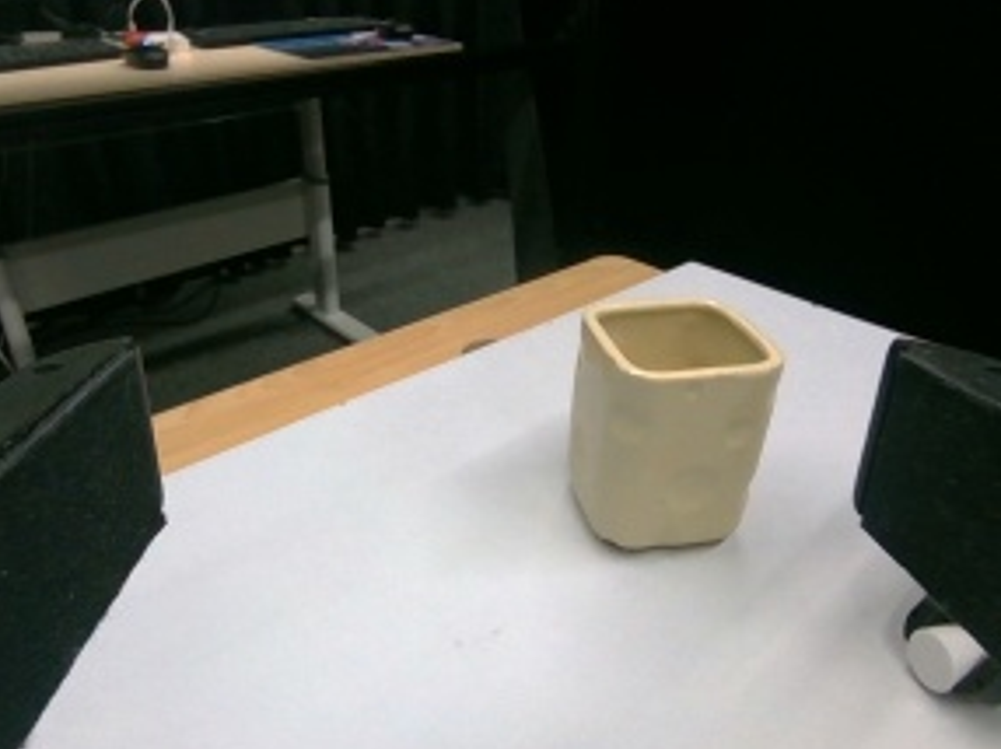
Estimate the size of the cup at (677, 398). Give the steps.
Actual size ≈ 12.7 cm
Opposite edges: (677, 302), (677, 544)
Size in pixels = 544 − 302 = 242 px
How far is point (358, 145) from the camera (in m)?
2.498
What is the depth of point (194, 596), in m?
0.374
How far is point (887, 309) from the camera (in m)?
1.074
